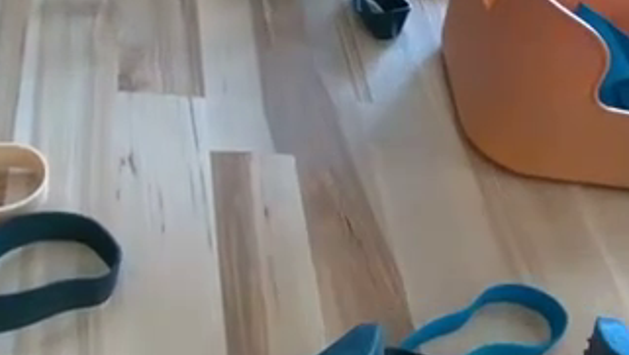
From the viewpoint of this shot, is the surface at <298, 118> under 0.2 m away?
nope
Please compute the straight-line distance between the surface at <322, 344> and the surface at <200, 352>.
roughly 0.052 m
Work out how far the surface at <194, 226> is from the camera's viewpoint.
roughly 0.314 m
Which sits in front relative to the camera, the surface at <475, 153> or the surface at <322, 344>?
the surface at <322, 344>
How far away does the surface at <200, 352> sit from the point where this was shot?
roughly 0.273 m
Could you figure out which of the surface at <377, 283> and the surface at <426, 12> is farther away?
the surface at <426, 12>
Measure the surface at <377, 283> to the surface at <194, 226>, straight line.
roughly 0.091 m
